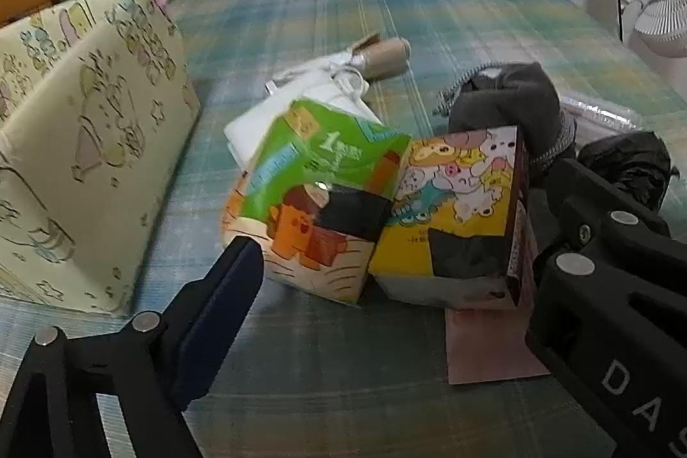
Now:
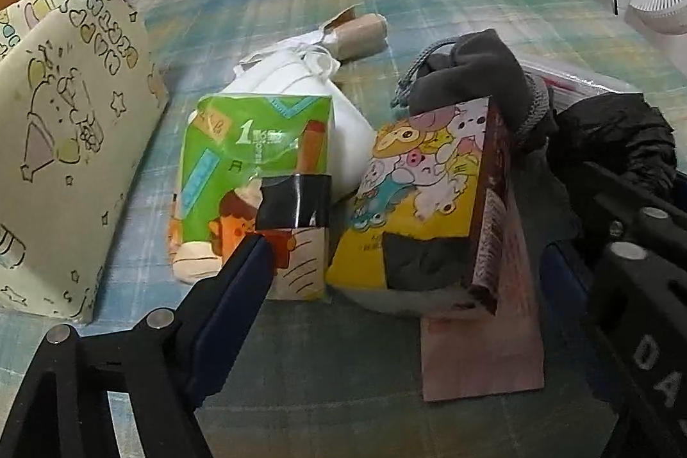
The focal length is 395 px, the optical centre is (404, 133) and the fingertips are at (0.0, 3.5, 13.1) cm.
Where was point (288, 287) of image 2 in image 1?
[327, 286]
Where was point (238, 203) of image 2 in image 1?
[303, 197]
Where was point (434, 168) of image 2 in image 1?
[469, 180]
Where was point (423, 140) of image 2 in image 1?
[459, 156]
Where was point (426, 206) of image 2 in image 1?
[465, 210]
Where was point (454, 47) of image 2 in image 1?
[501, 72]
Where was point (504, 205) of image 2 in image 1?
[526, 215]
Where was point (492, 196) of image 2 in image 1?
[521, 206]
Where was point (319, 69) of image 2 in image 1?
[351, 89]
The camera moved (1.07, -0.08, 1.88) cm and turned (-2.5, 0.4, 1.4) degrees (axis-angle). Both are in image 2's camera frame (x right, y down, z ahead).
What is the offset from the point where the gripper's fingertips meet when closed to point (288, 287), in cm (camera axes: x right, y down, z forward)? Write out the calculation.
In image 1: (327, 286)
Lens distortion: too large to triangulate
Depth ≈ 11.2 cm
Right of the camera ≈ -3.6 cm
Down from the camera ≈ 4.8 cm
From the fingertips = (right, down, depth) - fingertips = (-3.6, 4.8, 11.2) - (0.0, 3.5, 13.1) = (-3.6, 1.3, -1.9) cm
If I closed now, would that point be between the fingertips? maybe
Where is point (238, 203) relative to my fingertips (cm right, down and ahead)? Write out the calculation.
In image 1: (303, 197)
Lens distortion: too large to triangulate
Depth ≈ 12.1 cm
Right of the camera ≈ -5.5 cm
Down from the camera ≈ 2.3 cm
From the fingertips = (right, down, depth) - fingertips = (-5.5, 2.3, 12.1) - (0.0, 3.5, 13.1) = (-5.5, -1.2, -1.0) cm
If I closed now, would that point be between the fingertips? no
